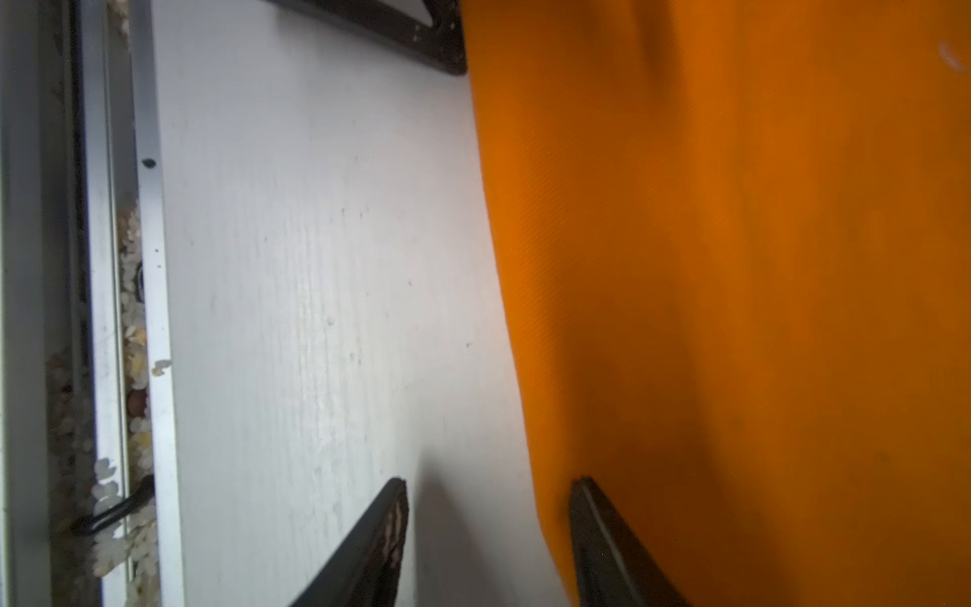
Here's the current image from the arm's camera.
Q: How should the TCP move vertically in its camera image, up or down, to point straight at the orange cloth at pixel 726,153?
A: up
Q: Determine the left-right offset of the orange cloth at pixel 726,153 from the fingertips. Measure in metres.
A: 0.078 to the right
Q: what's the forward distance to the orange cloth at pixel 726,153 from the fingertips along the gripper's pointing direction
Measure in metres.
A: 0.059
